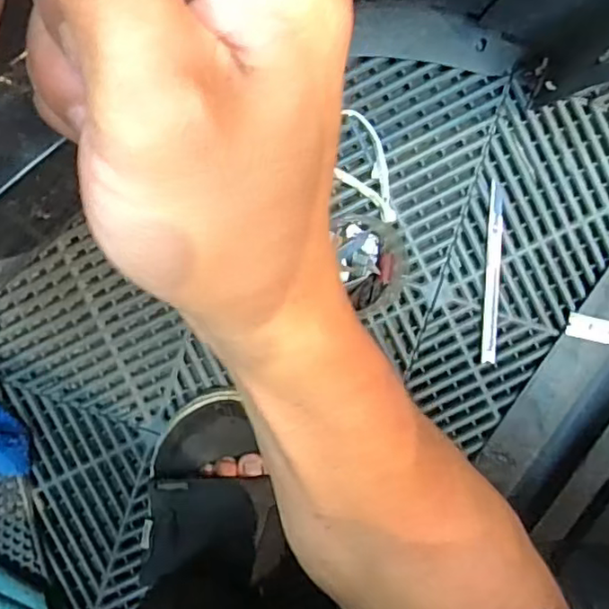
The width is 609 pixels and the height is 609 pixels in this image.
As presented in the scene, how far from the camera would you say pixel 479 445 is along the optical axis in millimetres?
567

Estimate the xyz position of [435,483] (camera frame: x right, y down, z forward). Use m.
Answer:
(0.048, 0.066, 0.236)

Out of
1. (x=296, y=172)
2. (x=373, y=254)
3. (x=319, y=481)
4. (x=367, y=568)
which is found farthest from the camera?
(x=373, y=254)

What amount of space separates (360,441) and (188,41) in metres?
0.136

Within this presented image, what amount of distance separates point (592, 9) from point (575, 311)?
0.805ft

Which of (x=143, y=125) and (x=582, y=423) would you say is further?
(x=582, y=423)

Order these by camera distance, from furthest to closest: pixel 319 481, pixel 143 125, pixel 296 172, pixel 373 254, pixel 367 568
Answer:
pixel 373 254, pixel 367 568, pixel 319 481, pixel 296 172, pixel 143 125

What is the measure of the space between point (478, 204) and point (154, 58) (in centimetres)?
46.5

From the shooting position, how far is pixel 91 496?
22.34 inches

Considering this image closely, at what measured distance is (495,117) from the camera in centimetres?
53.4

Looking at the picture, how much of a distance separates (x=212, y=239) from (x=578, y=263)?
1.617ft

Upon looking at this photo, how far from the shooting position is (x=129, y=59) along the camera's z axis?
111 mm

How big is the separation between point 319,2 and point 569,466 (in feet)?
1.679

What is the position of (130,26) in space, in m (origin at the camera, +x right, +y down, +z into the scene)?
(-0.032, -0.052, 0.111)

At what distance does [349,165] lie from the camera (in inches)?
21.16

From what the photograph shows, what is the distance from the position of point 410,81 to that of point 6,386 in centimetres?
45.0

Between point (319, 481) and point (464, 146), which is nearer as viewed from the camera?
point (319, 481)

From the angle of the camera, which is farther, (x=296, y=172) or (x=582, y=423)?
(x=582, y=423)

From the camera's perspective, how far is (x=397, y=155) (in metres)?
0.540

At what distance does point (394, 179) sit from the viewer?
54.3 cm

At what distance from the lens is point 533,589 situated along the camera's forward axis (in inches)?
10.74

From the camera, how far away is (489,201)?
0.537 m

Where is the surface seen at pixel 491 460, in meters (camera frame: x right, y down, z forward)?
(0.165, 0.136, 0.564)
